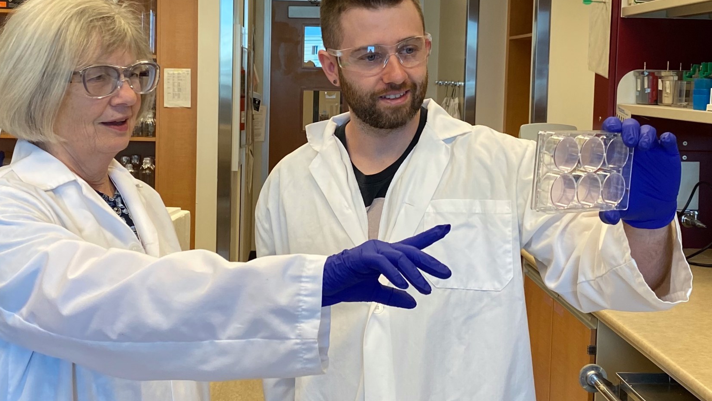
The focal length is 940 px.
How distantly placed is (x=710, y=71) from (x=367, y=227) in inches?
55.9

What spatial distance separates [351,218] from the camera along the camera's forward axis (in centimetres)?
171

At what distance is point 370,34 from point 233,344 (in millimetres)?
810

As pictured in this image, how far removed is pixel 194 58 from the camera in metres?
5.37

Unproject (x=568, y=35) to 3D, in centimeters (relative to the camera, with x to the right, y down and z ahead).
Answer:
(115, -90, 512)

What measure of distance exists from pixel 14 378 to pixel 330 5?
2.94 ft

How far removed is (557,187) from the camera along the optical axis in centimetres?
144

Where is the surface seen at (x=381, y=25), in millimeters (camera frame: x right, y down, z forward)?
(47, -319, 1710)

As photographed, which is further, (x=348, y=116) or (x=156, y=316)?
(x=348, y=116)

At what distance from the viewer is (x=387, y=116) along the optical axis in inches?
66.9

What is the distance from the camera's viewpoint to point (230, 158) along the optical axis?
17.2ft

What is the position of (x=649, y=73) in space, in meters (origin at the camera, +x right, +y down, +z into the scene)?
(0.94, -0.41, 3.02)

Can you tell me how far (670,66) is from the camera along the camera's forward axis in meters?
3.13

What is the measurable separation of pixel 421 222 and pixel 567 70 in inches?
147

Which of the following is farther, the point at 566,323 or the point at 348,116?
the point at 566,323

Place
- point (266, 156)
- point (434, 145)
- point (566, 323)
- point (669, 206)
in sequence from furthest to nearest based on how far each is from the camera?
point (266, 156)
point (566, 323)
point (434, 145)
point (669, 206)

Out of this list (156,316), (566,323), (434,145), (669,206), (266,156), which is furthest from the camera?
(266,156)

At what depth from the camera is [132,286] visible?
41.9 inches

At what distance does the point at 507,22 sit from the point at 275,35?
2242 mm

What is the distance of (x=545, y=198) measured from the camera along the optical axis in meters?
1.45

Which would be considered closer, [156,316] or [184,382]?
[156,316]

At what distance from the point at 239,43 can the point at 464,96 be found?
5.05 feet

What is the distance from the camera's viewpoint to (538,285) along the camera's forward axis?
2999 mm
